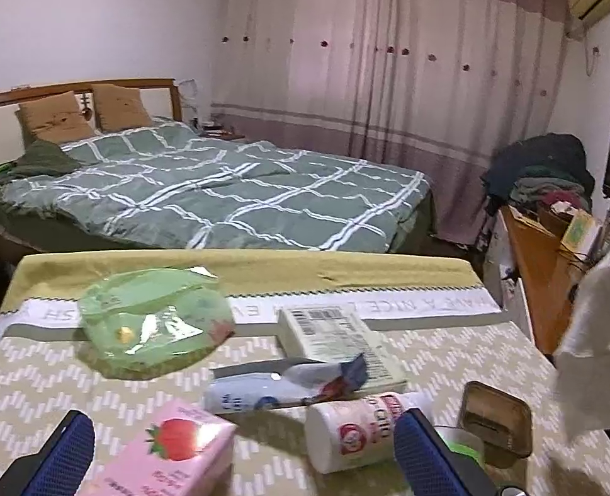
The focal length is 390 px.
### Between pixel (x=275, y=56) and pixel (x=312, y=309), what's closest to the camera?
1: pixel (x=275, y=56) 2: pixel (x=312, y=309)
2

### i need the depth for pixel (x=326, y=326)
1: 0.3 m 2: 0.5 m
1

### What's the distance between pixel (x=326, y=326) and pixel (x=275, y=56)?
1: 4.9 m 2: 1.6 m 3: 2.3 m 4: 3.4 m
4

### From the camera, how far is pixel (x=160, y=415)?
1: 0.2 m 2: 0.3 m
1

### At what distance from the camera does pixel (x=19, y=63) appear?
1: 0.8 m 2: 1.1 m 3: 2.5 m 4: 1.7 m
4

